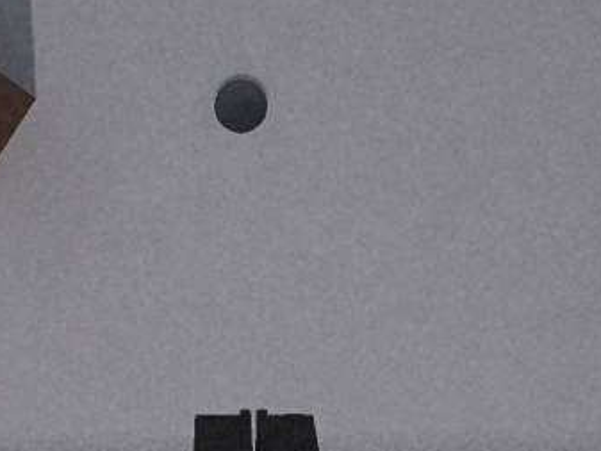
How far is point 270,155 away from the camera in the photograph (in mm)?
241

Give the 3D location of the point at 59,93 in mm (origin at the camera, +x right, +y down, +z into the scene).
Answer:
(-93, -51, 230)

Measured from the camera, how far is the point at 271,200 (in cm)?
24.4

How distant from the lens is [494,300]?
0.847 feet

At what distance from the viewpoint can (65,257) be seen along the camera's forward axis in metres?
0.240

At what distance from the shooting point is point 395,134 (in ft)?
0.800

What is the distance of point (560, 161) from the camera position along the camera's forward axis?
251 mm

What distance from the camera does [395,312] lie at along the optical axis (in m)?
0.256

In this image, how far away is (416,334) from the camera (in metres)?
0.258

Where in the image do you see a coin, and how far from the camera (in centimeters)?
[241,106], 23.5 centimeters

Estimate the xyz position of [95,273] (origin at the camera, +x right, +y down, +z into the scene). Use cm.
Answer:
(-8.4, 2.0, 24.2)
